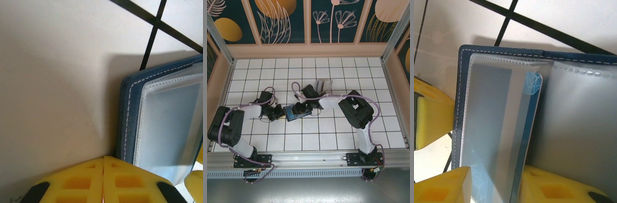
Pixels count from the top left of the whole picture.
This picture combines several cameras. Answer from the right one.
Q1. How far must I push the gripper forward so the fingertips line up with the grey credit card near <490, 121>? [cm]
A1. about 1.6 centimeters

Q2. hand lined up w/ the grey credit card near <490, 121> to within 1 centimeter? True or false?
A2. false

